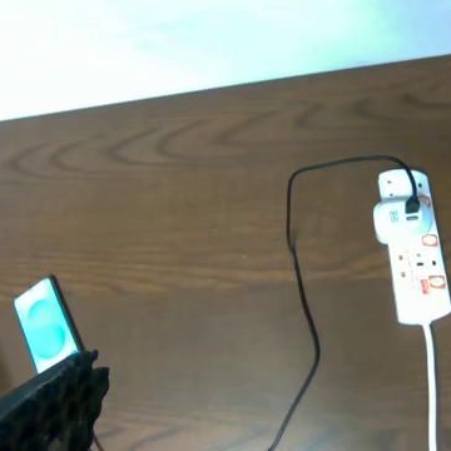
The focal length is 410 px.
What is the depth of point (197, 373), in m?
0.54
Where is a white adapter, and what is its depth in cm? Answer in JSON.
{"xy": [406, 231], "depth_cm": 50.1}
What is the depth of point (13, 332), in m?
0.62
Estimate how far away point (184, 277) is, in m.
0.60
